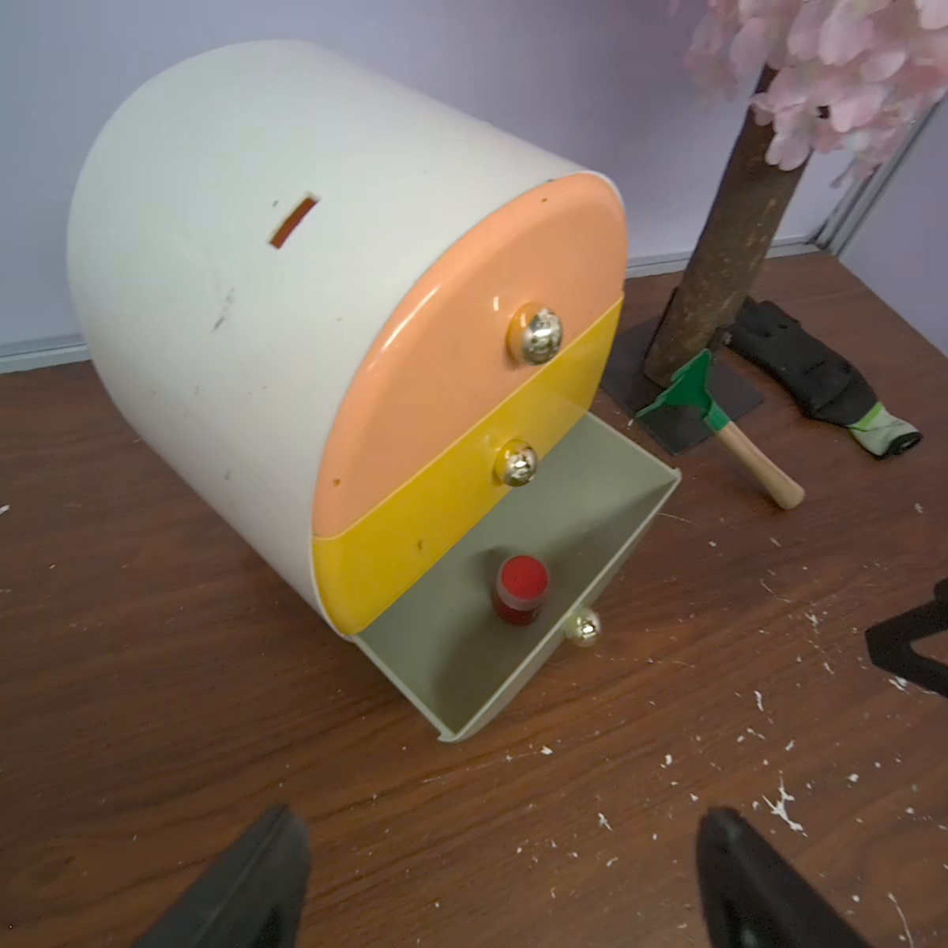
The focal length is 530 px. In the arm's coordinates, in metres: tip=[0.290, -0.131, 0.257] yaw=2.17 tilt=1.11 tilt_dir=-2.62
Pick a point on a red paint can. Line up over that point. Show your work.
Red paint can: pixel (521, 589)
Spot straight below the gripper: (432, 900)
Error right in the image ≈ 0.045 m
Error up in the image ≈ 0.148 m
Image right, in the arm's axes = (cos(yaw), sin(yaw)) = (cos(2.17), sin(2.17)) = (-0.564, 0.826)
Image up, in the arm's axes = (-sin(yaw), cos(yaw)) = (-0.826, -0.564)
Move = error right × image right + error up × image up = 0.045 × (-0.564, 0.826) + 0.148 × (-0.826, -0.564) = (-0.148, -0.046) m
New position = tip + move = (0.290, -0.131) + (-0.148, -0.046) = (0.142, -0.177) m
Length of the move = √((-0.148)² + (-0.046)²) = 0.155 m
Lined up before the move (within 0.02 m)? 0.155 ≥ 0.02, so no
